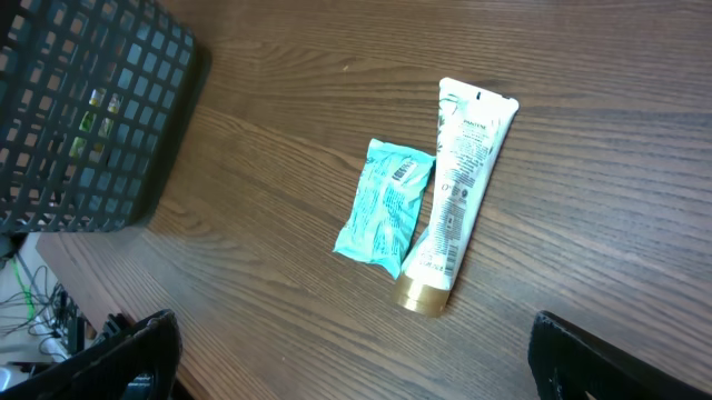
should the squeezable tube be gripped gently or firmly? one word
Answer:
Gently
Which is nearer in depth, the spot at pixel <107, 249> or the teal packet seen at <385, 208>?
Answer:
The teal packet seen at <385, 208> is in front.
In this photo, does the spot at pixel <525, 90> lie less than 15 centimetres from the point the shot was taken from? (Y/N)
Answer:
N
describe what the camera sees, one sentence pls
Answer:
A white tube with a gold cap and a teal packet lie side by side on a brown wood-grain table, with a dark plastic basket at the upper left and black gripper fingers at the bottom.
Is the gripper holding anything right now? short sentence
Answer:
No, the gripper isn't holding anything.
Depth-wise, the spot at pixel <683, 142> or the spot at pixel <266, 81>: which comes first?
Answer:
The nearer one is the spot at pixel <683, 142>.
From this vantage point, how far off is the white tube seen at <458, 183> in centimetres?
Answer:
About 30.8 centimetres from the camera.
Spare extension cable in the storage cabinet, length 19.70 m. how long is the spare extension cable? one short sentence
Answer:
The spare extension cable is 19.70 m long.
